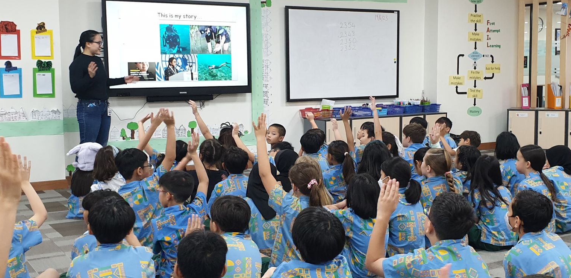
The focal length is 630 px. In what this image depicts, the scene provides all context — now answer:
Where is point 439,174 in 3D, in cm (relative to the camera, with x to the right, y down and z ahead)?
(101, 23, 407)

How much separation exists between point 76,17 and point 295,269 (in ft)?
17.1

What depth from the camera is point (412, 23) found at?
8779 mm

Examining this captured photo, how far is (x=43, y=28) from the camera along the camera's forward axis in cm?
620

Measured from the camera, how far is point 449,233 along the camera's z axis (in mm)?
2314

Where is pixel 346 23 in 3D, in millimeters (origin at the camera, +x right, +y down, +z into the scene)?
(799, -1506, 8182)

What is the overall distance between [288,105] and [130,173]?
426 centimetres

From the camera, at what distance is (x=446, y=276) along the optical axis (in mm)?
1973

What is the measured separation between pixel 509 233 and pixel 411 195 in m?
1.22

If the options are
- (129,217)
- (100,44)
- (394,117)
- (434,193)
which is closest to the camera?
(129,217)

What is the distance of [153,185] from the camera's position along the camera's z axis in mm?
3720

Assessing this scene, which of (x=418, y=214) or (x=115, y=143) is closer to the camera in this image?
(x=418, y=214)

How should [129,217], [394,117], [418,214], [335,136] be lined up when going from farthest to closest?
[394,117] > [335,136] > [418,214] > [129,217]

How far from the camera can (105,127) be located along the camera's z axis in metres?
6.43

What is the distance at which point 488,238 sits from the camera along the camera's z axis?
13.7ft

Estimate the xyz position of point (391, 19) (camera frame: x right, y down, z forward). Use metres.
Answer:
(1.44, -1.62, 8.50)

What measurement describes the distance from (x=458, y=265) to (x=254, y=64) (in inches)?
220

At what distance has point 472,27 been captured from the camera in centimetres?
905

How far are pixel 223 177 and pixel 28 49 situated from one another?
2.99 m

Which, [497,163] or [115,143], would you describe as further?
[115,143]

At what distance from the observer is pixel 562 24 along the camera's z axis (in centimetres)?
907

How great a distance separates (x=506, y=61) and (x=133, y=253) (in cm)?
818

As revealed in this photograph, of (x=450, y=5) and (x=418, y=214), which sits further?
(x=450, y=5)
